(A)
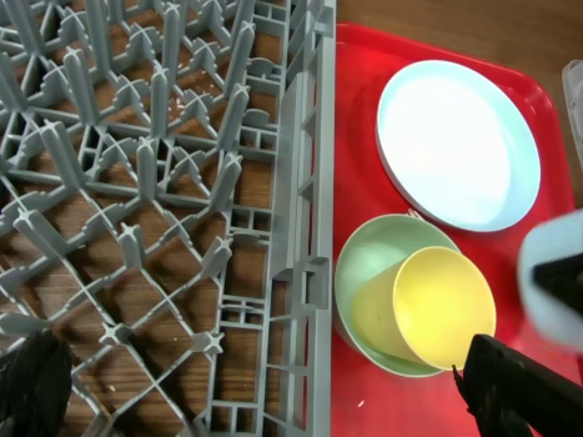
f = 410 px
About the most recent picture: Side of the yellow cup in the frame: right.
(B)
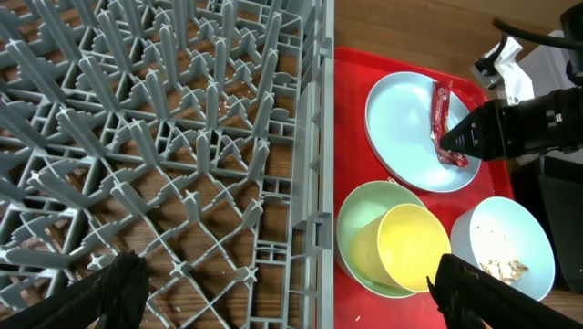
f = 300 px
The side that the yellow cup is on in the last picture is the right.
